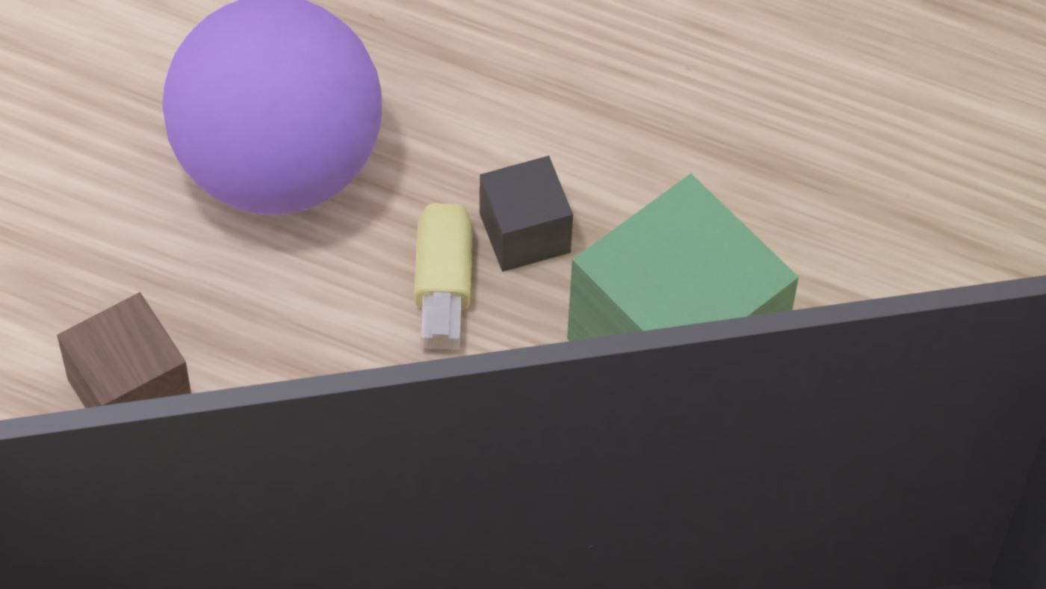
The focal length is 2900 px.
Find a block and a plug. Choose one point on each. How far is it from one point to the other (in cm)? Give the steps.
Block: pixel (525, 213), depth ≈ 87.7 cm
Plug: pixel (443, 273), depth ≈ 87.7 cm
Offset in the image plane ≈ 3.1 cm
Depth offset = 87.7 − 87.7 = 0.0 cm
Total distance = √(offset in the image plane² + depth offset²) = √(3.1² + 0.0²) = 3.1 cm
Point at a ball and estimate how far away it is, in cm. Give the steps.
Pixel: (272, 105)
Edges: (162, 107), (381, 107)
Size in pixels = 381 − 162 = 219 px
Actual size ≈ 6.5 cm
Depth = focal length × actual size / size in pixels = 2900 × 6.5 / 219 = 86.1 cm
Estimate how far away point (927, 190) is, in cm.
91.1
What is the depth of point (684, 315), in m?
0.83
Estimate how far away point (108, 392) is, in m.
0.84
